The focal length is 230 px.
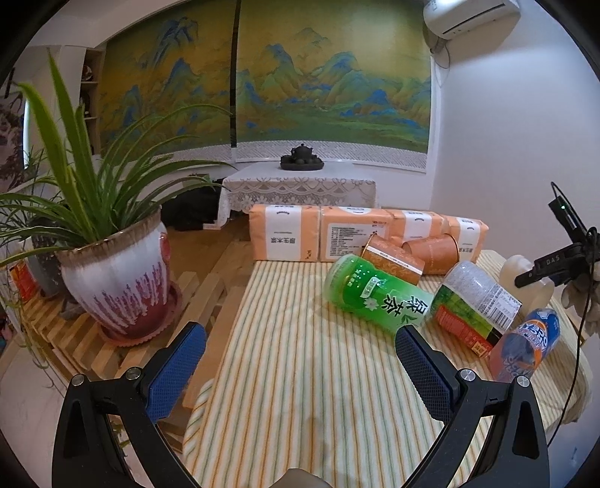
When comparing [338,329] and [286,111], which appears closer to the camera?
[338,329]

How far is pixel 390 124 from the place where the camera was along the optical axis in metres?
1.41

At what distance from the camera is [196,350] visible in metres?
0.10

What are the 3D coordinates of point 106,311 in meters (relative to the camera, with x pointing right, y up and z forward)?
(-0.213, -0.060, 0.180)

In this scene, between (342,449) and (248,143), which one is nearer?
(342,449)

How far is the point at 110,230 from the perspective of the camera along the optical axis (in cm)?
19.4

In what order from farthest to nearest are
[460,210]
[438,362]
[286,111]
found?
[286,111] > [460,210] > [438,362]

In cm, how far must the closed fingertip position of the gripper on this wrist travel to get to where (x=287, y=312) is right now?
15.2

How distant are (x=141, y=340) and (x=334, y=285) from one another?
251 millimetres

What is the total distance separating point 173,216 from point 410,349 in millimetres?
1507

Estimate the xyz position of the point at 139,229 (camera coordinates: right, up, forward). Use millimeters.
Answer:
(-165, 27, 192)

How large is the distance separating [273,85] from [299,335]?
168.5cm

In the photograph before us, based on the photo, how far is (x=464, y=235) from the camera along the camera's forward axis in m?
0.35

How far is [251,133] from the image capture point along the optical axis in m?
1.49

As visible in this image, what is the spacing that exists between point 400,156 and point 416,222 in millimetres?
1476

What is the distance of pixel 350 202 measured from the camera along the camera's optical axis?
1.01 m

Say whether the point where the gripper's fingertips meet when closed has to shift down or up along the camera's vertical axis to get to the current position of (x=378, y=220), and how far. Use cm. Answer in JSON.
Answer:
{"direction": "up", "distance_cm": 9.0}

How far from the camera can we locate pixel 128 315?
0.662ft

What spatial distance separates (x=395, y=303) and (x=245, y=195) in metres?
0.94

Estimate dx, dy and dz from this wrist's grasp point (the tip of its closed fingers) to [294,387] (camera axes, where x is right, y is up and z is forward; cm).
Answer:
(-0.6, -8.6, 5.7)

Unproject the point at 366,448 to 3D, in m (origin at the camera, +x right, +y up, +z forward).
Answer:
(0.052, -0.154, 0.131)

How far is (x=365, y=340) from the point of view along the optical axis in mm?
237

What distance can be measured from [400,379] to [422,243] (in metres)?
0.22

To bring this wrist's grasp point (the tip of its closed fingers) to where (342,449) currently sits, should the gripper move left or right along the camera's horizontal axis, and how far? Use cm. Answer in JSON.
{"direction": "right", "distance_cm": 3.3}

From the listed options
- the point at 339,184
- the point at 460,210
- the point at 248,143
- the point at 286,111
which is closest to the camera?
the point at 339,184

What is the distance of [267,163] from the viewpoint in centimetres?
141.2

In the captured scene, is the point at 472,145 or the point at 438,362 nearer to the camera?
the point at 438,362
